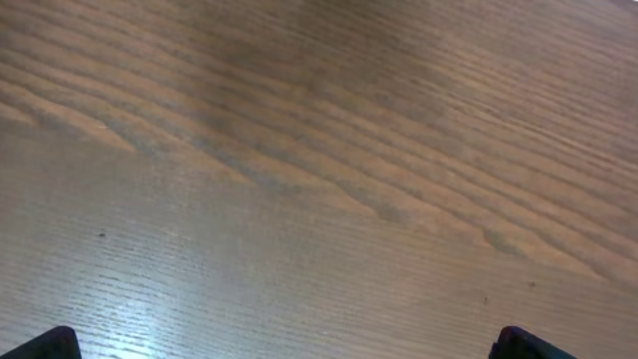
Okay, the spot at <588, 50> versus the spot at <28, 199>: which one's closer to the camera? the spot at <28, 199>
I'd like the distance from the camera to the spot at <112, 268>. 252 mm
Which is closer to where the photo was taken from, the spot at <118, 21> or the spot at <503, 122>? the spot at <118, 21>
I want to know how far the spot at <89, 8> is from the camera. 253 mm
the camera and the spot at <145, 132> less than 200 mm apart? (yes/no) no
